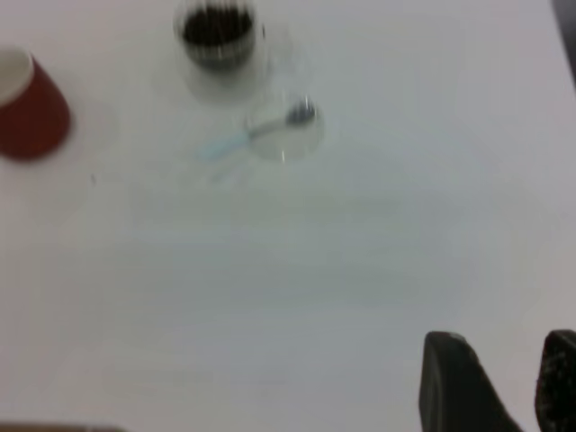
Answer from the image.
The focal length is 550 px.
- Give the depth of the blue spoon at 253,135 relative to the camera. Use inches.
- roughly 22.8 in
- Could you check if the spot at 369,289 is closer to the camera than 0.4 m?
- no
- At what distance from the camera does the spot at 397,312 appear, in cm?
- roughly 48.1 cm
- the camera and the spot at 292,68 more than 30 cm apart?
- yes
